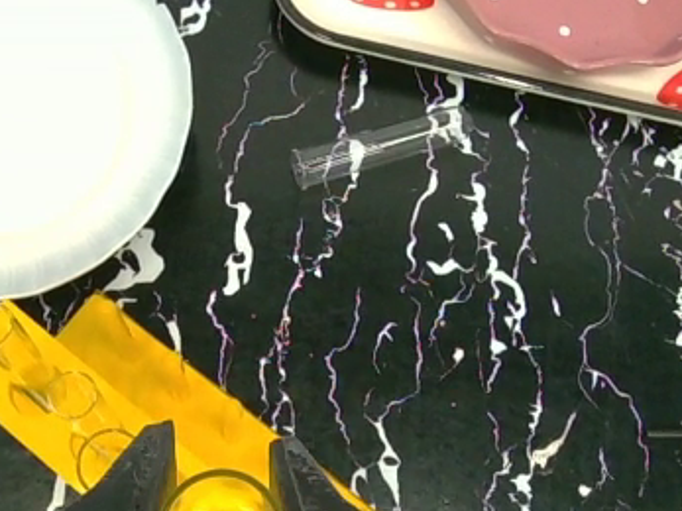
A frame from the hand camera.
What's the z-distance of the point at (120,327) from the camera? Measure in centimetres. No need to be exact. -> 37 centimetres
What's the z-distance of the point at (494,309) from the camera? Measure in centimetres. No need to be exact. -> 41 centimetres
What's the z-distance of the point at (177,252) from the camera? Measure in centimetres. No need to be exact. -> 40 centimetres
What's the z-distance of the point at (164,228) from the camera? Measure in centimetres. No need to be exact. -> 40 centimetres
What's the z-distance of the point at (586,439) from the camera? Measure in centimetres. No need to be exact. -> 39 centimetres
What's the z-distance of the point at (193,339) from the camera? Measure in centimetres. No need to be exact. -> 38 centimetres
